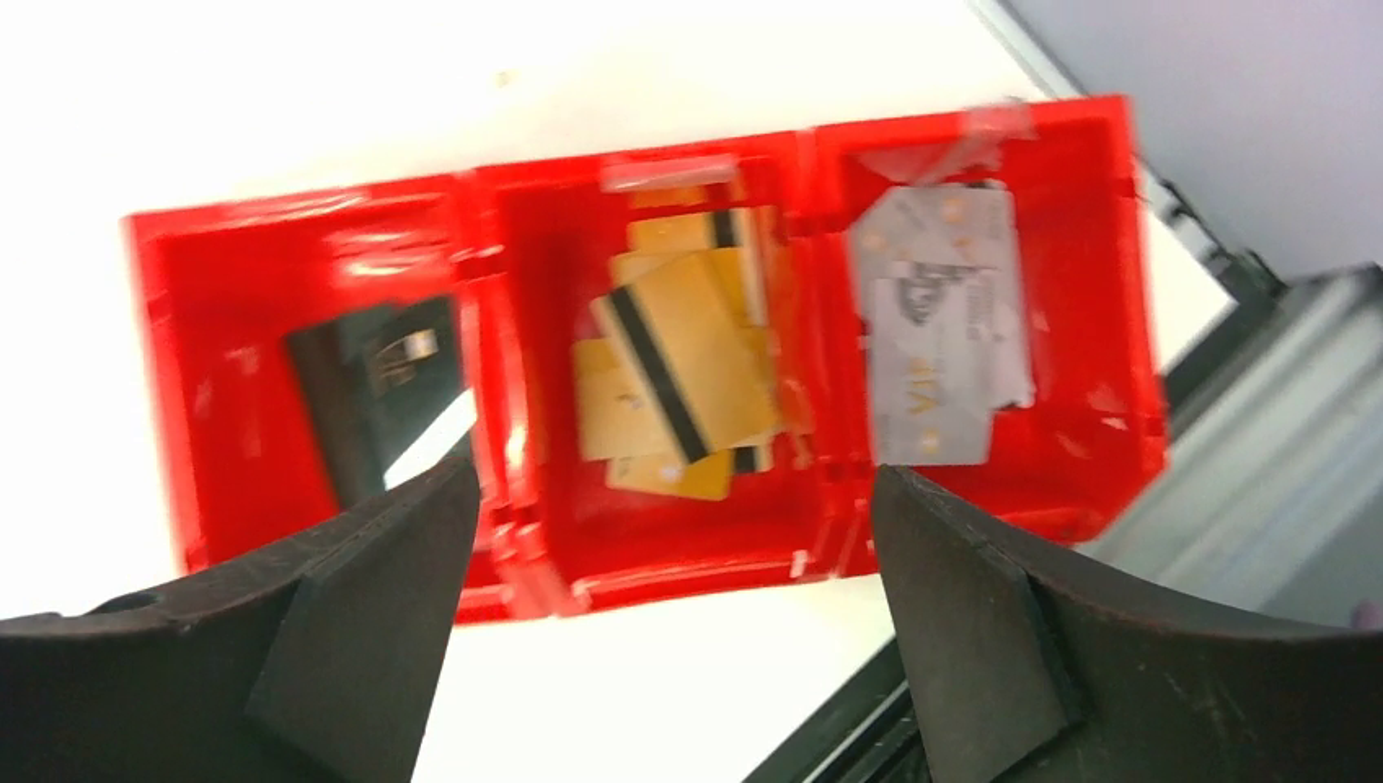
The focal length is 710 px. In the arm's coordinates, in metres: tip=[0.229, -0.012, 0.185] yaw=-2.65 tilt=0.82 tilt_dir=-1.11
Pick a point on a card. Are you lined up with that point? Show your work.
Card: at (664, 318)
Spot straight below the gripper: (664, 412)
Offset right in the image: about 0.000 m
Offset up in the image: about 0.042 m
Image right, in the arm's axes = (cos(yaw), sin(yaw)) = (cos(-2.65), sin(-2.65)) = (-0.882, -0.472)
Image up, in the arm's axes = (-sin(yaw), cos(yaw)) = (0.472, -0.882)
Move = offset right * image right + offset up * image up = 0.000 * (-0.882, -0.472) + 0.042 * (0.472, -0.882) = (0.020, -0.037) m
New position = tip + move = (0.229, -0.012) + (0.020, -0.037) = (0.249, -0.049) m
Length of the move = sqrt(0.020^2 + (-0.037)^2) = 0.042 m
Lined up (within 0.02 m)? 0.042 >= 0.02, so no
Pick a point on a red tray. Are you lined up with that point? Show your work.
Red tray: at (506, 232)
Spot straight below the gripper: (664, 412)
Offset right in the image: about -0.057 m
Offset up in the image: about 0.069 m
Image right, in the arm's axes = (cos(yaw), sin(yaw)) = (cos(-2.65), sin(-2.65)) = (-0.882, -0.472)
Image up, in the arm's axes = (-sin(yaw), cos(yaw)) = (0.472, -0.882)
Move = offset right * image right + offset up * image up = -0.057 * (-0.882, -0.472) + 0.069 * (0.472, -0.882) = (0.083, -0.034) m
New position = tip + move = (0.229, -0.012) + (0.083, -0.034) = (0.312, -0.046) m
Length of the move = sqrt(0.083^2 + (-0.034)^2) = 0.090 m
Lined up (within 0.02 m)? 0.090 >= 0.02, so no
